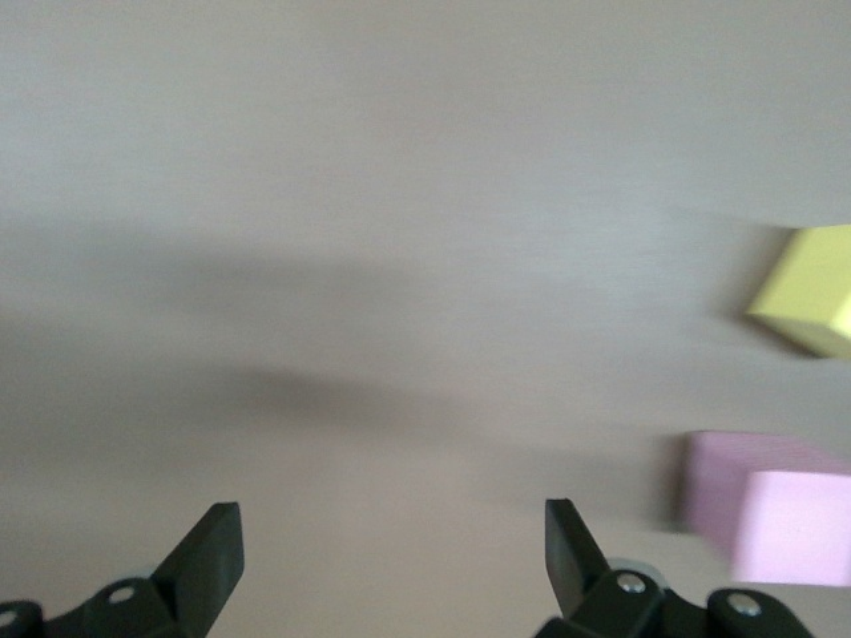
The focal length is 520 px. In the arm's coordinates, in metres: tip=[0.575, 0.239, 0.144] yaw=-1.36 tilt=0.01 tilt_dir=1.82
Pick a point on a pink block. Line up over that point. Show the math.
Pink block: at (766, 495)
Going straight down, the gripper lands at: (412, 390)
Error right in the image ≈ 0.186 m
Error up in the image ≈ -0.046 m
Image right, in the arm's axes = (cos(yaw), sin(yaw)) = (cos(-1.36), sin(-1.36)) = (0.209, -0.978)
Image up, in the arm's axes = (-sin(yaw), cos(yaw)) = (0.978, 0.209)
Move = error right × image right + error up × image up = 0.186 × (0.209, -0.978) + (-0.046) × (0.978, 0.209) = (-0.006, -0.192) m
Goal = tip + move = (0.575, 0.239) + (-0.006, -0.192) = (0.569, 0.047) m
Distance to move = √((-0.006)² + (-0.192)²) = 0.192 m
Lined up before moving (within 0.02 m)? 0.192 ≥ 0.02, so no
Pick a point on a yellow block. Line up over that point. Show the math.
Yellow block: at (805, 298)
Going straight down, the gripper lands at: (412, 390)
Error right in the image ≈ 0.216 m
Error up in the image ≈ 0.056 m
Image right, in the arm's axes = (cos(yaw), sin(yaw)) = (cos(-1.36), sin(-1.36)) = (0.209, -0.978)
Image up, in the arm's axes = (-sin(yaw), cos(yaw)) = (0.978, 0.209)
Move = error right × image right + error up × image up = 0.216 × (0.209, -0.978) + 0.056 × (0.978, 0.209) = (0.100, -0.200) m
Goal = tip + move = (0.575, 0.239) + (0.100, -0.200) = (0.675, 0.039) m
Distance to move = √(0.100² + (-0.200)²) = 0.224 m
Lined up before moving (within 0.02 m)? 0.224 ≥ 0.02, so no
